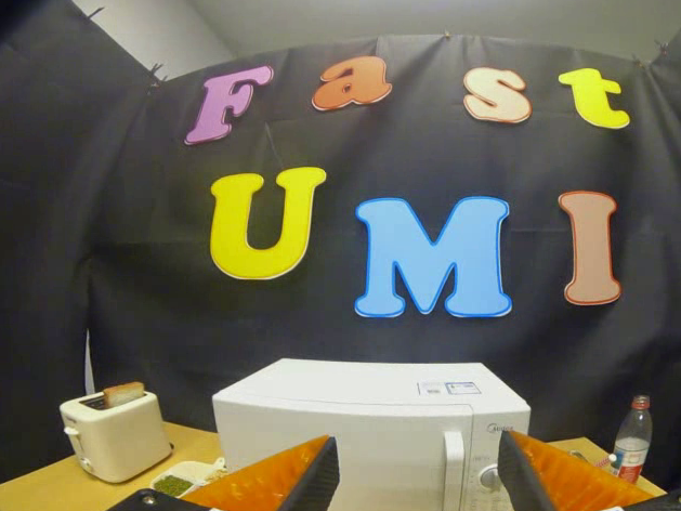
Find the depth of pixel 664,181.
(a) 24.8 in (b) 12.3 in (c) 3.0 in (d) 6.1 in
a

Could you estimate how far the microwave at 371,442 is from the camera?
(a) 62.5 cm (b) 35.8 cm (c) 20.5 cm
b

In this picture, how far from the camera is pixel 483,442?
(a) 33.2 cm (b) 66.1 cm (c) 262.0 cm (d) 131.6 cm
a

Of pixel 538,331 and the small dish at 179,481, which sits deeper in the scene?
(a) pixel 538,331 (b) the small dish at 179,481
a

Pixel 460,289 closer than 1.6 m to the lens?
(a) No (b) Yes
b

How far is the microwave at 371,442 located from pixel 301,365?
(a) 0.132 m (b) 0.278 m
b

